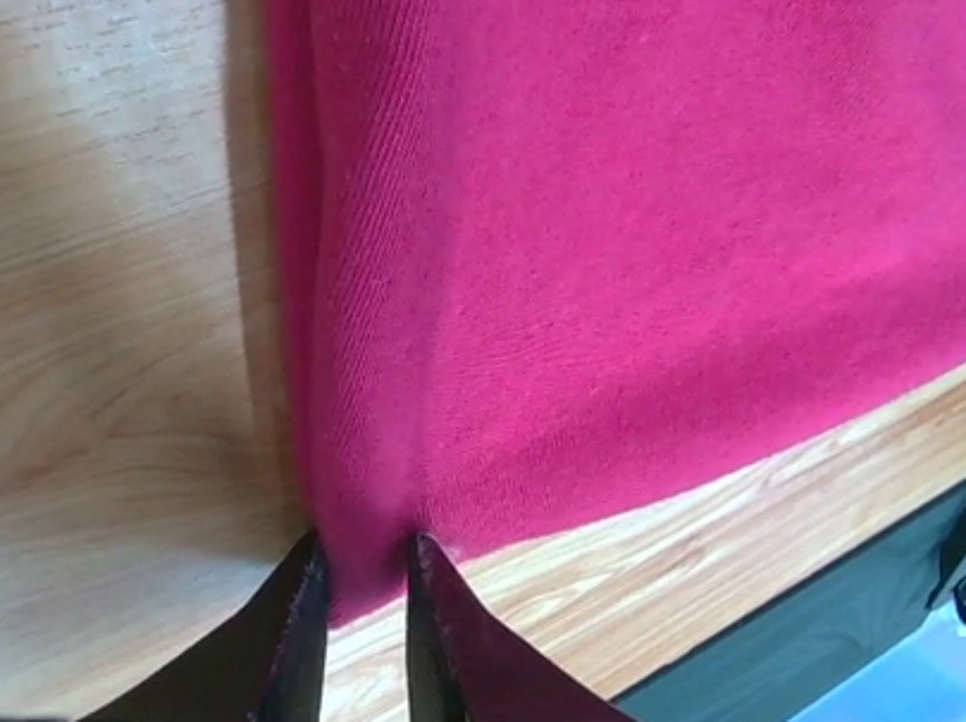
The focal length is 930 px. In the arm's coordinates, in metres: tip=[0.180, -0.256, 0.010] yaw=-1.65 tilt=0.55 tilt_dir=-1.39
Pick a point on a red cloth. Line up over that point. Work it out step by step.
Red cloth: pixel (673, 158)
Spot straight below the gripper: (362, 561)
Gap right in the image ≈ 0.052 m
Gap up in the image ≈ 0.055 m
Image right, in the arm's axes = (cos(yaw), sin(yaw)) = (cos(-1.65), sin(-1.65)) = (-0.079, -0.997)
Image up, in the arm's axes = (-sin(yaw), cos(yaw)) = (0.997, -0.079)
Move = gap right * image right + gap up * image up = 0.052 * (-0.079, -0.997) + 0.055 * (0.997, -0.079) = (0.051, -0.056) m
New position = tip + move = (0.180, -0.256) + (0.051, -0.056) = (0.231, -0.312) m
Distance to move = sqrt(0.051^2 + (-0.056)^2) = 0.076 m
Lined up before the move (within 0.02 m)? 0.076 >= 0.02, so no
